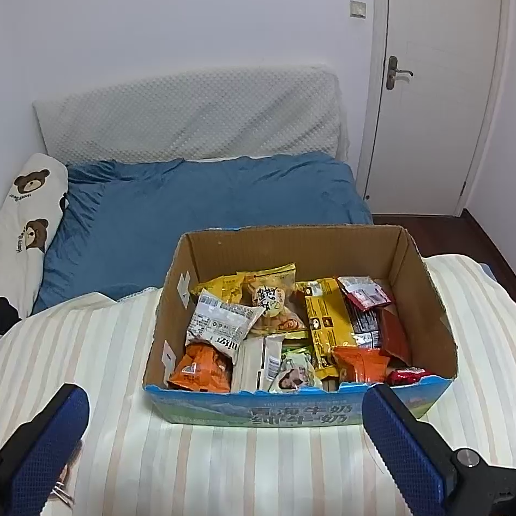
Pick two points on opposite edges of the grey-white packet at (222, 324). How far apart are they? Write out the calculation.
Actual size ≈ 7.9 cm
Opposite edges: (193, 314), (247, 333)
Size in pixels = √((247 - 193)² + (333 - 314)²) = 57 px
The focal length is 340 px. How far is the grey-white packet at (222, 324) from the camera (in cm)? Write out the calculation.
Depth = focal length · actual size / size in pixels = 340 · 7.9 / 57 = 47.1 cm
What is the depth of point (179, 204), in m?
1.474
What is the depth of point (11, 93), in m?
1.191
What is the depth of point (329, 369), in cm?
41.4
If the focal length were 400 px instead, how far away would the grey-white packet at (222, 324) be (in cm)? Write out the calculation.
Depth = focal length · actual size / size in pixels = 400 · 7.9 / 57 = 55.4 cm
